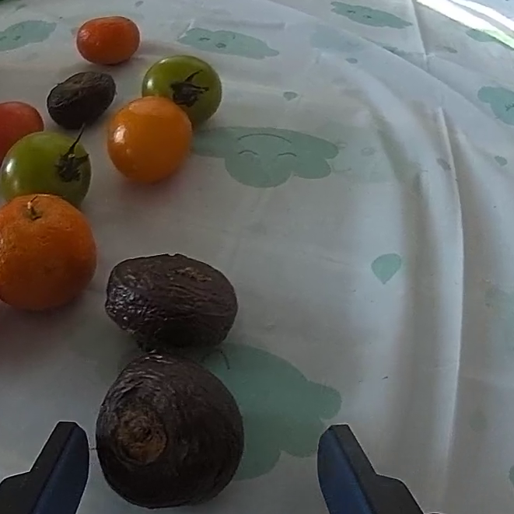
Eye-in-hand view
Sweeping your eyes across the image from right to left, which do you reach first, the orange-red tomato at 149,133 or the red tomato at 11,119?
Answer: the orange-red tomato
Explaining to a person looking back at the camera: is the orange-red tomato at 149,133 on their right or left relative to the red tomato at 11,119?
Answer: left
